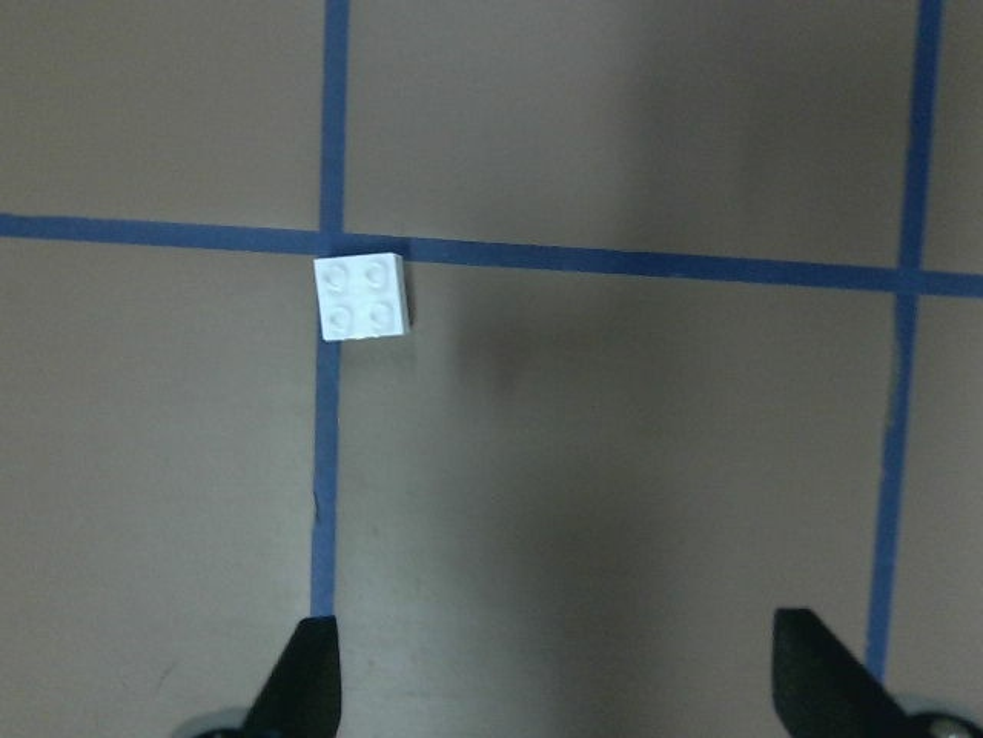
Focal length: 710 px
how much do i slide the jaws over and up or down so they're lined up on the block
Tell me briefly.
0.066 m to the left and 0.076 m up should do it.

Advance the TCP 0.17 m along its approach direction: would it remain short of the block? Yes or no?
No.

